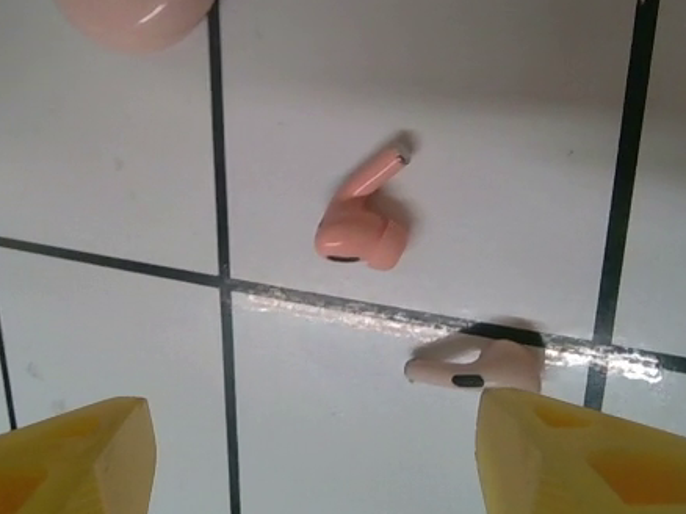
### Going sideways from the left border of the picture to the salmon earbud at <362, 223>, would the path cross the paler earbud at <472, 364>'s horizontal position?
No.

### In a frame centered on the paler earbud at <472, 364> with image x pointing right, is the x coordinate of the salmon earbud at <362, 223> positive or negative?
Negative.

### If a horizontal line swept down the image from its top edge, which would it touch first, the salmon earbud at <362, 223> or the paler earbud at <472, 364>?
The salmon earbud.

